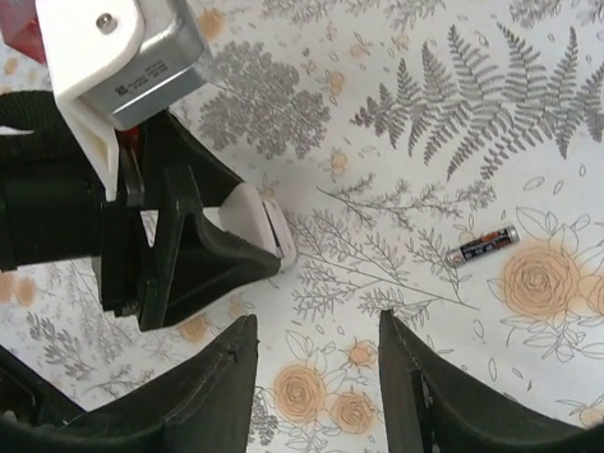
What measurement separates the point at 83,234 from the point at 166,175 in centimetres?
4.9

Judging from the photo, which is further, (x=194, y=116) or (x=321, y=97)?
(x=194, y=116)

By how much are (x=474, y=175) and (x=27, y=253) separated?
0.243 m

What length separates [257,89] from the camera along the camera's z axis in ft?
1.310

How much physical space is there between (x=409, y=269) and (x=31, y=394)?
37.9 cm

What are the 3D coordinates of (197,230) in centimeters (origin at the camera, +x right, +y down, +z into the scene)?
(-4.3, 0.2, 20.7)

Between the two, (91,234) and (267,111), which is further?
(267,111)

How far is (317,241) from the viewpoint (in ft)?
1.152

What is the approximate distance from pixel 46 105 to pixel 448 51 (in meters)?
0.239

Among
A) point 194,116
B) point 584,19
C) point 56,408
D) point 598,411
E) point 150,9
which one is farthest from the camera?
point 56,408

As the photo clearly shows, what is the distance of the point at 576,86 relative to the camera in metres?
0.287

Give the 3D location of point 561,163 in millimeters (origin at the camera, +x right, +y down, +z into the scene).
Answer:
(149, -36, 283)

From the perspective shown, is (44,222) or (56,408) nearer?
(44,222)

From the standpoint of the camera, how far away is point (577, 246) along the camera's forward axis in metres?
0.271

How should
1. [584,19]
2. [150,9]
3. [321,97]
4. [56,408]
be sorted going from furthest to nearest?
[56,408] > [321,97] > [584,19] > [150,9]

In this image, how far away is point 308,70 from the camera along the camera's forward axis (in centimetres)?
37.9

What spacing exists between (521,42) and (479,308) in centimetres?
16.3

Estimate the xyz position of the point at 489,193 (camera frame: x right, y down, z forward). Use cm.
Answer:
(11.3, -2.0, 30.0)

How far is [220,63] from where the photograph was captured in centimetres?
42.3

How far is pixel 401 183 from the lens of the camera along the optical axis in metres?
0.328

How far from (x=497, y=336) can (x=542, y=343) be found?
0.080ft

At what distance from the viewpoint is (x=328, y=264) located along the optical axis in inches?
13.53

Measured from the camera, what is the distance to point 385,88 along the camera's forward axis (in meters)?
0.346
